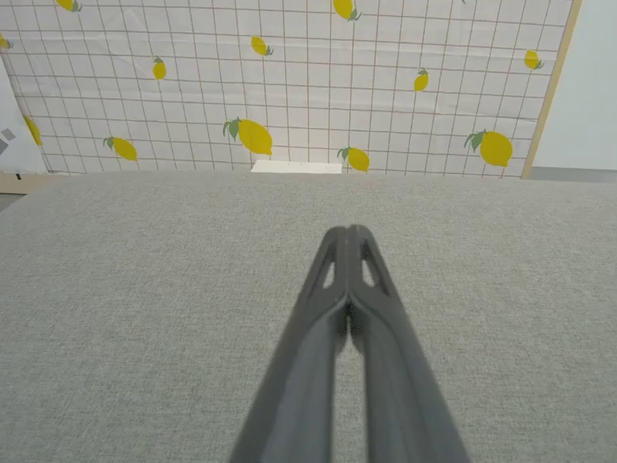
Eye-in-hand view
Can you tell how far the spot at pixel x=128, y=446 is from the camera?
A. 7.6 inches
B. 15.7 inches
A. 7.6 inches
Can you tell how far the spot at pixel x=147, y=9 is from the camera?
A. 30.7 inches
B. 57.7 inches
A. 30.7 inches
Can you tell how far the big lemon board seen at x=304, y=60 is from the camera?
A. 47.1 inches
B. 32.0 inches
B. 32.0 inches
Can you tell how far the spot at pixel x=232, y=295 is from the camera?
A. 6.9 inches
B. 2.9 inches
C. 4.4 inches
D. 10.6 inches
D. 10.6 inches
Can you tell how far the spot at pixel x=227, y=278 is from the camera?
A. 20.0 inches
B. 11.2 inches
B. 11.2 inches
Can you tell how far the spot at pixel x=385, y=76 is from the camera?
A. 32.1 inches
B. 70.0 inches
A. 32.1 inches
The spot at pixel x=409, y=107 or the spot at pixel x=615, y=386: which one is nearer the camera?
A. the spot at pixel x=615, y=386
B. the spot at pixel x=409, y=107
A. the spot at pixel x=615, y=386
